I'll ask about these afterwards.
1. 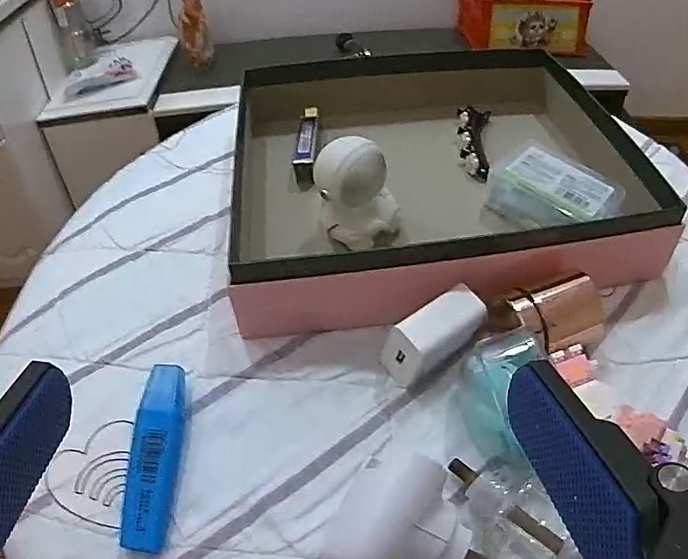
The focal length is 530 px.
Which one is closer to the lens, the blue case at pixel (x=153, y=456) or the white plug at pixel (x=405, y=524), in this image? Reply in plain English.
Of the blue case at pixel (x=153, y=456) and the white plug at pixel (x=405, y=524), the lower depth value goes to the white plug.
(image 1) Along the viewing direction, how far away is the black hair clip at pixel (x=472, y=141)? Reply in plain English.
The camera sees the black hair clip at pixel (x=472, y=141) at a depth of 40.5 cm.
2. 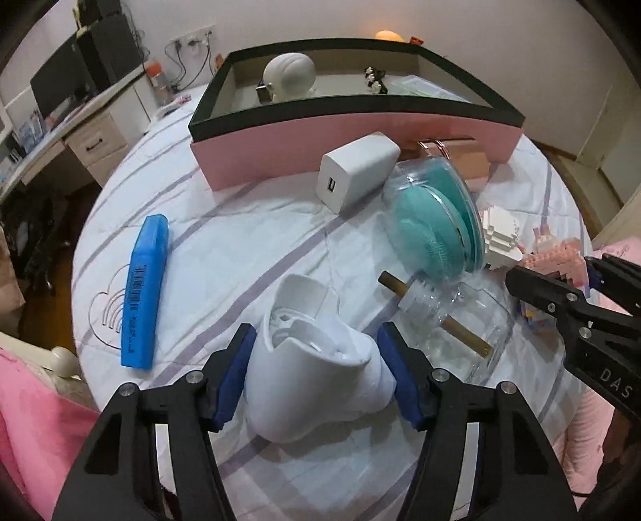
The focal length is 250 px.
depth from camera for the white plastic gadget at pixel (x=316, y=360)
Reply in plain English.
Along the camera's viewing axis, the white plastic gadget at pixel (x=316, y=360) is 7.0 cm out.
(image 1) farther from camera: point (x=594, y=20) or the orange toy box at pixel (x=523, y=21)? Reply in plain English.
Of point (x=594, y=20) and the orange toy box at pixel (x=523, y=21), the more distant from the viewpoint is point (x=594, y=20).
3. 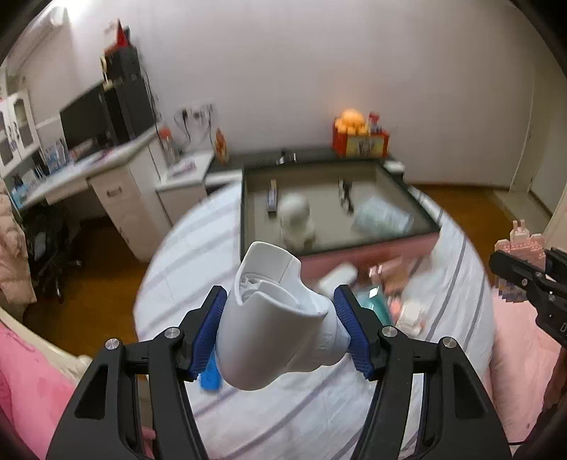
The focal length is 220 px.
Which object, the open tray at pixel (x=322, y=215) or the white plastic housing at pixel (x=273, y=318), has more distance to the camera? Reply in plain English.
Of the open tray at pixel (x=322, y=215) and the white plastic housing at pixel (x=273, y=318), the one with the larger depth is the open tray.
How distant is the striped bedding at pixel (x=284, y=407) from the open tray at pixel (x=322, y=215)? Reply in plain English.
The actual distance between the open tray at pixel (x=322, y=215) and the striped bedding at pixel (x=284, y=407) is close to 29.3 cm.
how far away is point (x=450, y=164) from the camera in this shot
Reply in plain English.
The estimated depth of point (x=450, y=164) from the camera is 147.2 cm.
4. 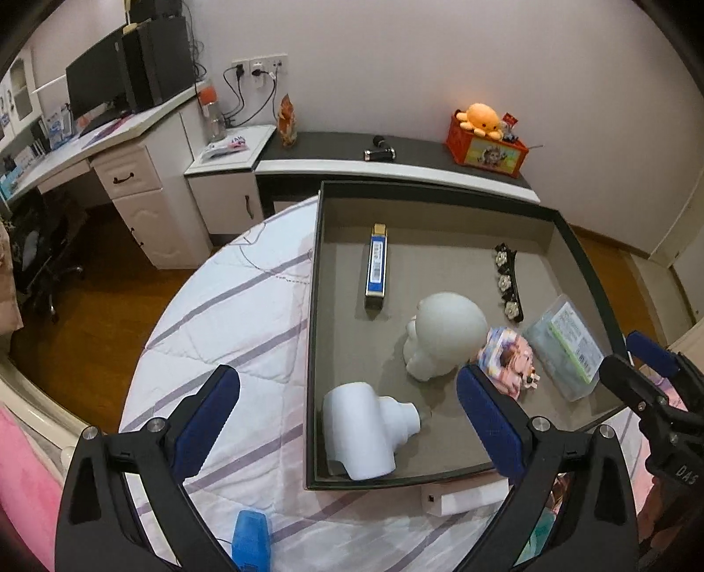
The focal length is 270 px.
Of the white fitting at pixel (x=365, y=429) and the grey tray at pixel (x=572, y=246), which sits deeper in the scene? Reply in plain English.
Measured from the camera, the farther of the white fitting at pixel (x=365, y=429) and the grey tray at pixel (x=572, y=246) is the grey tray.
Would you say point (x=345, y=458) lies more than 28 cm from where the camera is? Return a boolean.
False
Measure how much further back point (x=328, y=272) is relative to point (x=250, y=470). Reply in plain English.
Along the optical axis, point (x=328, y=272) is offset behind point (x=250, y=470) by 9.2 cm.
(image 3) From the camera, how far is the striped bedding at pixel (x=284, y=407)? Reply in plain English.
The striped bedding at pixel (x=284, y=407) sits 16.5 cm from the camera.
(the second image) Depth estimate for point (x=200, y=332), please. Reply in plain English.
The range from the camera to point (x=200, y=332) is 12.1 cm.
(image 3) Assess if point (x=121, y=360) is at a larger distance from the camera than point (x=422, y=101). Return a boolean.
False
